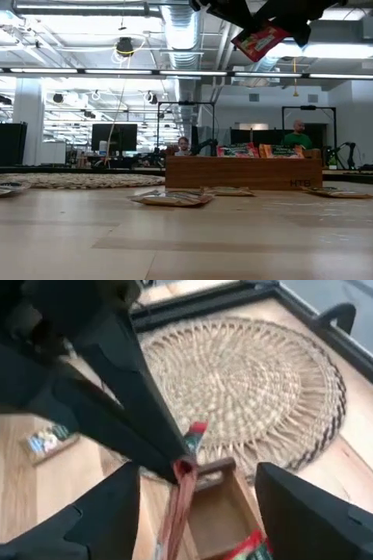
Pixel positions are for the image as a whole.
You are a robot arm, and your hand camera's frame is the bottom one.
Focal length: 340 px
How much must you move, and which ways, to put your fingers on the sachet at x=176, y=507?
Left by 0.7cm, then down by 1.3cm, then forward by 0.0cm

